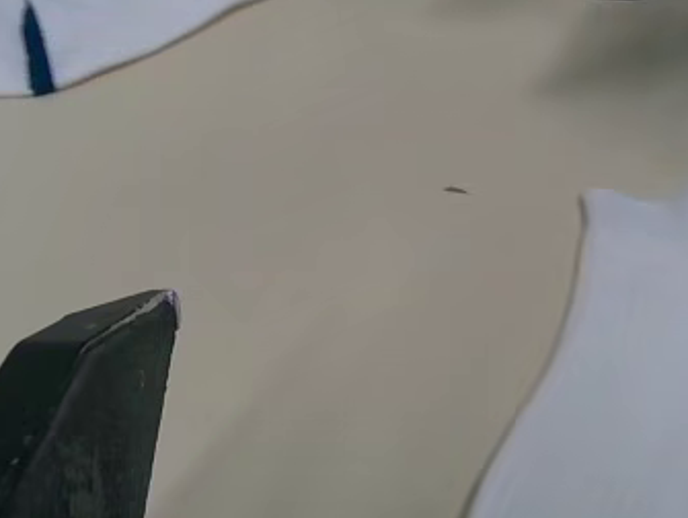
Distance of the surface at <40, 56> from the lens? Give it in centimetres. about 30.7 centimetres
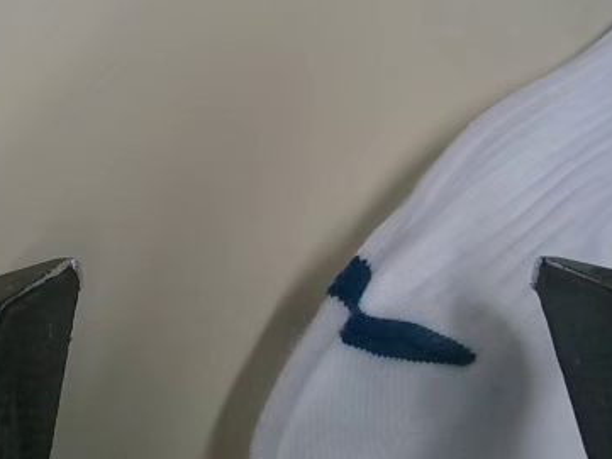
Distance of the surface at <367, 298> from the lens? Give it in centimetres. about 12.5 centimetres
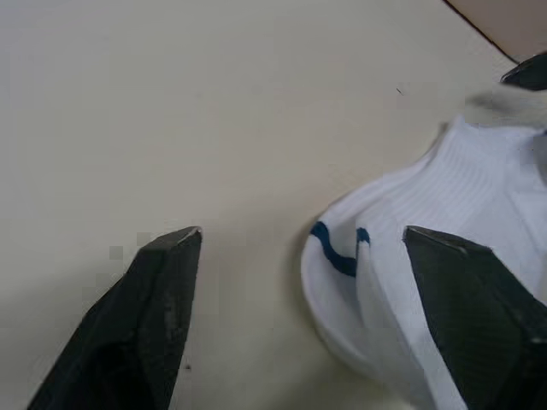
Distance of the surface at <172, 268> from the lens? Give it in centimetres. about 7.5 centimetres
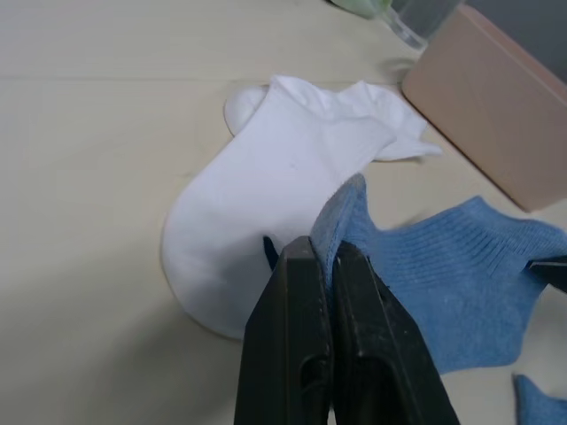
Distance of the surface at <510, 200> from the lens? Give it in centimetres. about 39.4 centimetres
